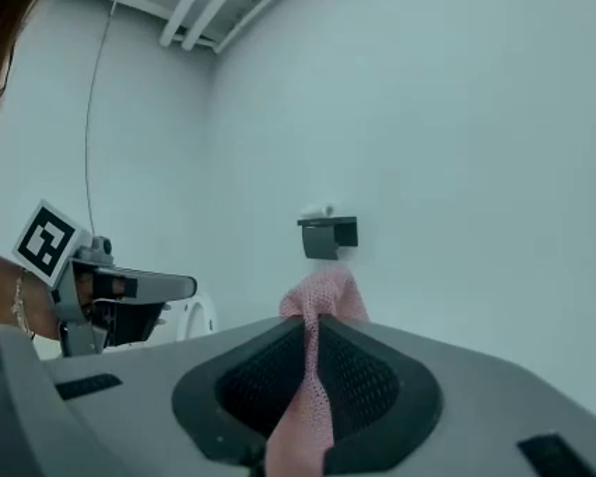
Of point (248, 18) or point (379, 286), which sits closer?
point (379, 286)

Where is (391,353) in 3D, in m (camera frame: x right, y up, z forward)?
(0.033, -0.042, 0.069)

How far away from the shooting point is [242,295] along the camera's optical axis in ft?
3.88

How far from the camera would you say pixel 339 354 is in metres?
0.09

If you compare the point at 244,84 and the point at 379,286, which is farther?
the point at 244,84

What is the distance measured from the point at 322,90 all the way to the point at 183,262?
4.396 feet

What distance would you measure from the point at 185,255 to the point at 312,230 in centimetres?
108.7

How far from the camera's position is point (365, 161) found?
2.125 ft

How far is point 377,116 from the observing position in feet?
1.97

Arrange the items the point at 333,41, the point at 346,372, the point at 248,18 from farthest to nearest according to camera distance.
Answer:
the point at 248,18 → the point at 333,41 → the point at 346,372

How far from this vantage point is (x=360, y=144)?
0.66 m

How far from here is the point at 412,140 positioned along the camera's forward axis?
53.8cm

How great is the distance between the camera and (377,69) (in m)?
0.57

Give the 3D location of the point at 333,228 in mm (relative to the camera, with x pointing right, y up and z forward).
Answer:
(109, 29, 640)

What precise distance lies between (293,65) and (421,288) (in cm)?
111.3

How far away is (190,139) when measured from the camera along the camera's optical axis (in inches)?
54.60

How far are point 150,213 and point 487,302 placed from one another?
1.68 meters

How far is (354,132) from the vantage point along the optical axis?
0.66m

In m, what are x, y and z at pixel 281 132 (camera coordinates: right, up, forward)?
(-0.080, 0.493, 0.907)

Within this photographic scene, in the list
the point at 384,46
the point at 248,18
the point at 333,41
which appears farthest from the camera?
the point at 248,18

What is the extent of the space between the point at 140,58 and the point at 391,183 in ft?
6.24

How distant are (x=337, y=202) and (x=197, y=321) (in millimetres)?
771
